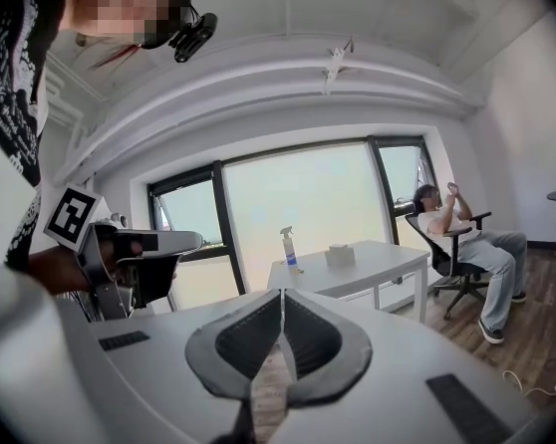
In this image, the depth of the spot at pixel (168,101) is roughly 0.729 m.
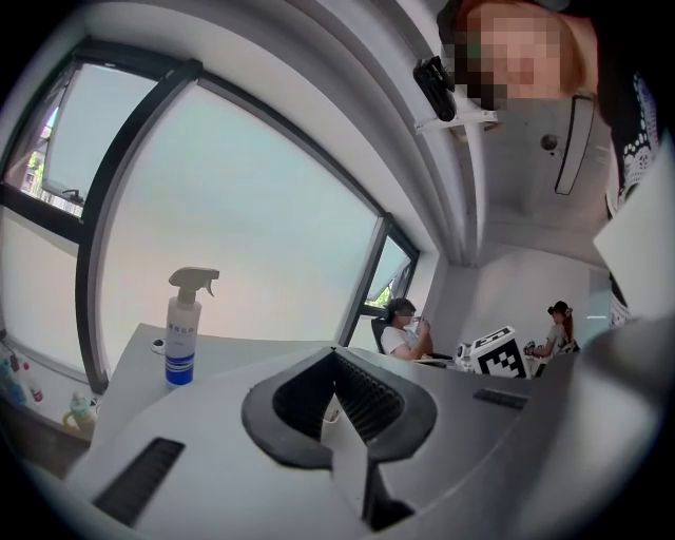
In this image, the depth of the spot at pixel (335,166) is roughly 0.906 m.
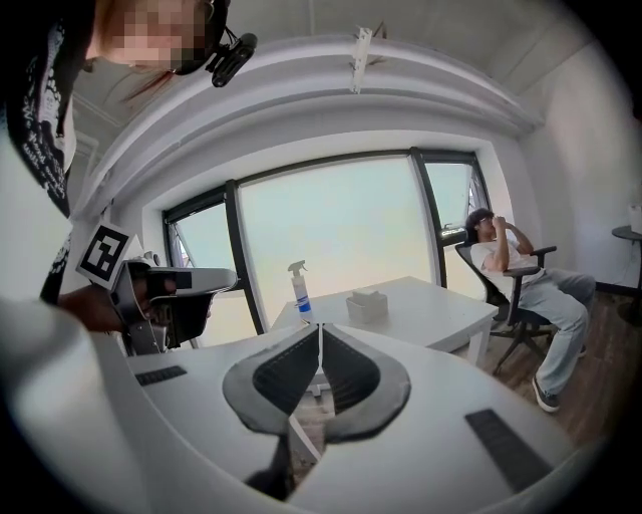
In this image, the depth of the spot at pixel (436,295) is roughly 0.537 m.
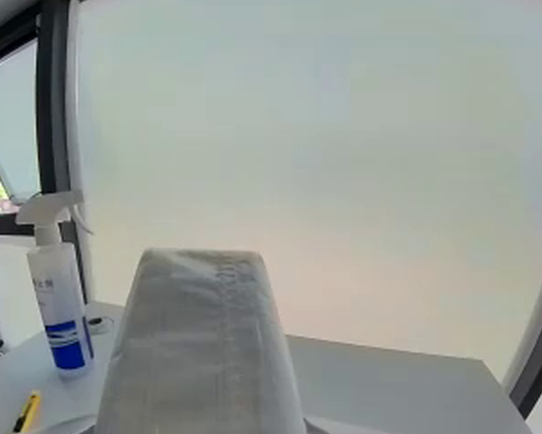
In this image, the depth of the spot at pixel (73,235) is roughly 0.833 m.
